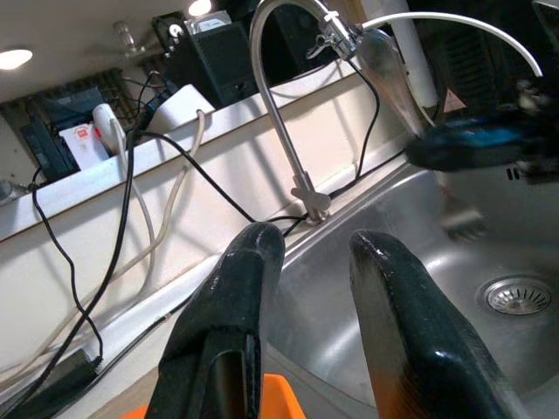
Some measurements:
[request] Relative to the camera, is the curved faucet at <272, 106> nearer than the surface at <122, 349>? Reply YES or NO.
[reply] NO.
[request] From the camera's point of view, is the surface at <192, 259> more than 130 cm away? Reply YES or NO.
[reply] NO.
